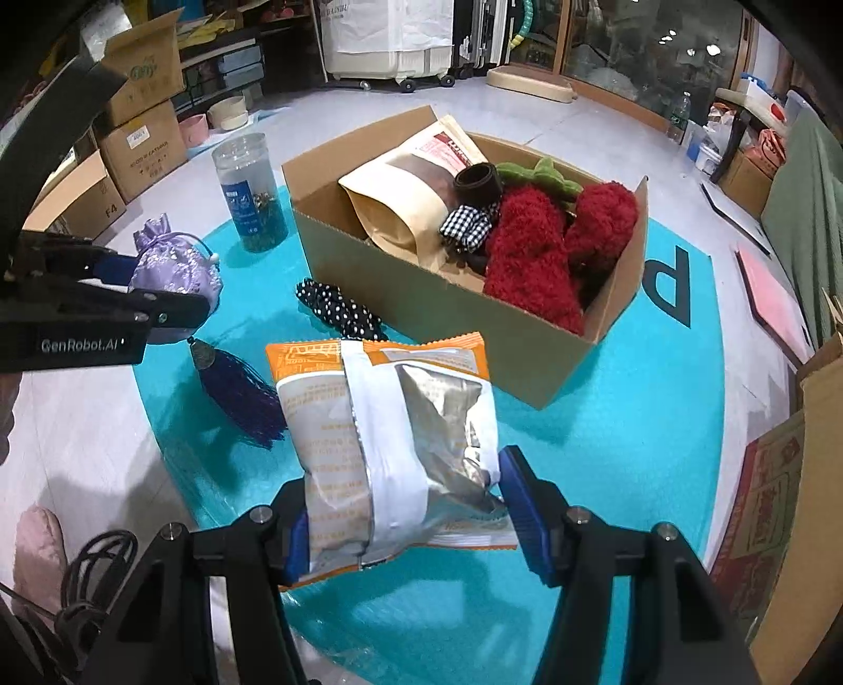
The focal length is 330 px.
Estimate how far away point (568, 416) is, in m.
0.23
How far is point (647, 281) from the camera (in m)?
0.32
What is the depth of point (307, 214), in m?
0.24
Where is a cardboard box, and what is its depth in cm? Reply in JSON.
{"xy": [531, 355], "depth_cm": 19.4}
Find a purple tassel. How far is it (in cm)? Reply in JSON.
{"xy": [253, 405], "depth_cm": 21.1}
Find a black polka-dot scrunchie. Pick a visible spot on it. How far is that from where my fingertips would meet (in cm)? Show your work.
Where the fingertips would meet: at (420, 455), depth: about 12.9 cm
Black polka-dot scrunchie: at (335, 310), depth: about 25.2 cm
Ahead = object depth - fingertip depth = 25.2 - 12.9 = 12.3 cm
Right of the fingertips: about -6.7 cm
Down from the fingertips: about -8.1 cm
Distance = sqrt(ahead^2 + right^2 + down^2) = sqrt(12.3^2 + (-6.7)^2 + (-8.1)^2) = 16.2 cm
